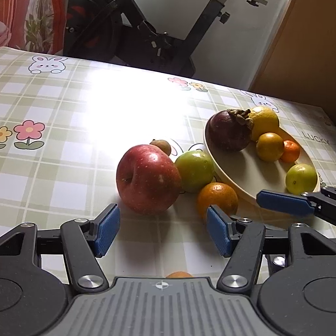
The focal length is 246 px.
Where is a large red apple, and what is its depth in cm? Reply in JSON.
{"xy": [147, 179], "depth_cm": 20.7}
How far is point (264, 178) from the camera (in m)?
0.32
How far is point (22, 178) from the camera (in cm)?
22.7
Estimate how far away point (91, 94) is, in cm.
36.5
